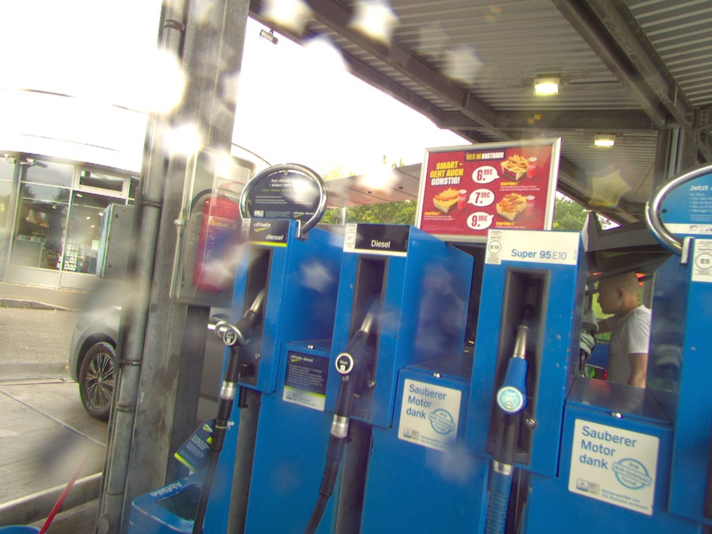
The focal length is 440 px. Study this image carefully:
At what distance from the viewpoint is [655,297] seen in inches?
50.2

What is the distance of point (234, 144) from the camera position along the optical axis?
1.96 m

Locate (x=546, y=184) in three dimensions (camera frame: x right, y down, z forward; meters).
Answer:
(0.51, -0.21, 1.19)

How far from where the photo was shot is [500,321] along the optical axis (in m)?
2.20

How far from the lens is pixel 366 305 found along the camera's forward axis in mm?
1817

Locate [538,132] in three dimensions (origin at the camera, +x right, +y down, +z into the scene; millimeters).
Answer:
(466, -330, 1143)

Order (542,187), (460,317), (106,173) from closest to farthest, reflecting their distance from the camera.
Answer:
(542,187) < (460,317) < (106,173)

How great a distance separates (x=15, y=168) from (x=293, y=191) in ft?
58.5

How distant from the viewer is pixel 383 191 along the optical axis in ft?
47.3

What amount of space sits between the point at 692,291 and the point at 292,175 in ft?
4.12

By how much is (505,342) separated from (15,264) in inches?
602

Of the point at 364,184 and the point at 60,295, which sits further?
the point at 364,184

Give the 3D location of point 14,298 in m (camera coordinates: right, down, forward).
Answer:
(-7.47, 0.67, 9.45)

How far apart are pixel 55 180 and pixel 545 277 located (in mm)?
18971

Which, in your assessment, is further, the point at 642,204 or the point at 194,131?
the point at 642,204

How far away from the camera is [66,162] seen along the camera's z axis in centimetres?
1297

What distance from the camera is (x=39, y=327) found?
7.57m

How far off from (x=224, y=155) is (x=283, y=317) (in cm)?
135

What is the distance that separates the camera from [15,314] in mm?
8467

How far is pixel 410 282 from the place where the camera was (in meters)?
1.15

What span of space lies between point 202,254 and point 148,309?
207cm

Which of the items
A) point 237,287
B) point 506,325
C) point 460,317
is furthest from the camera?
point 506,325

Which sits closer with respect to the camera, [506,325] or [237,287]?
[237,287]
